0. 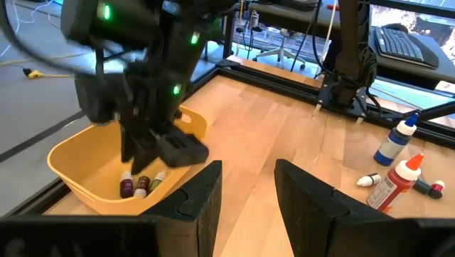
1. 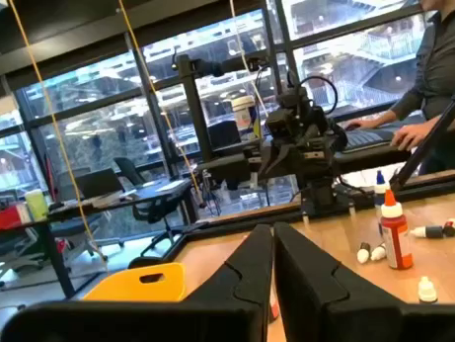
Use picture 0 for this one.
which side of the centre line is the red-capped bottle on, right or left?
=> Right
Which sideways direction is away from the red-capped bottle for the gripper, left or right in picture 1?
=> Left
